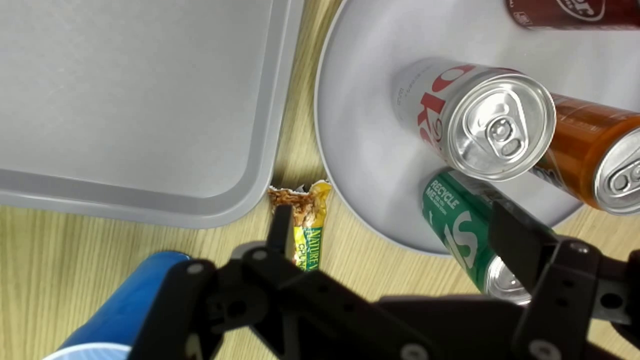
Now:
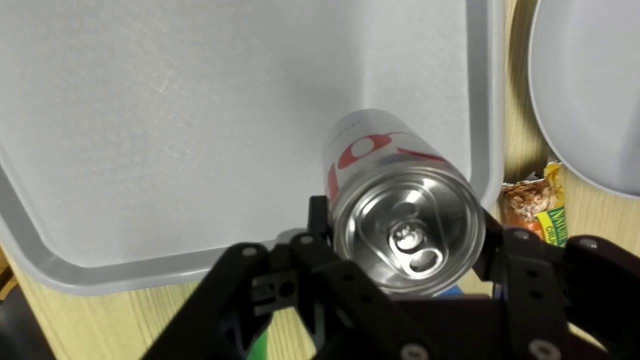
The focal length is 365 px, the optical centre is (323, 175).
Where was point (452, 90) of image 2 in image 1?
[243, 71]
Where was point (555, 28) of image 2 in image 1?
[355, 49]
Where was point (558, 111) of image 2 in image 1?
[342, 133]
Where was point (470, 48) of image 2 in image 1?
[270, 33]
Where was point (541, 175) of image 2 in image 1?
[307, 189]
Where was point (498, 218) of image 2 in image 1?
[266, 224]
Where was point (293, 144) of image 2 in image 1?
[44, 60]
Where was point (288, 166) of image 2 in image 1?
[32, 84]
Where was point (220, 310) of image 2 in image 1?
on the gripper
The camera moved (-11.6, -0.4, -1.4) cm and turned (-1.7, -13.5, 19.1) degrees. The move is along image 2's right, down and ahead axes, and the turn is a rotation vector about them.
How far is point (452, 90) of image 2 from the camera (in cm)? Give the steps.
In image 1: (243, 71)
Lens distortion: small
Without the rotation = (243, 71) rotated by (1.7, 13.5, -19.1) degrees = (298, 80)
Disparity in x = 298 - 452 = -154 px
Pixels from centre = 298 - 323 = -25 px
Depth = (focal length * move right - pixels from centre * move ahead) / disparity = (365 * (-11.6) - (-25) * (-1.4)) / (-154) = (-4234 - 35) / (-154) = -4269 / (-154) = 27.7 cm
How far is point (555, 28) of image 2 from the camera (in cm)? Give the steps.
In image 1: (355, 49)
Lens distortion: small
Without the rotation = (355, 49) rotated by (1.7, 13.5, -19.1) degrees = (396, 14)
Disparity in x = 396 - 555 = -159 px
Pixels from centre = 396 - 323 = 73 px
Depth = (focal length * move right - pixels from centre * move ahead) / disparity = (365 * (-11.6) - 73 * (-1.4)) / (-159) = (-4234 - (-102.2)) / (-159) = -4131.8 / (-159) = 26.0 cm
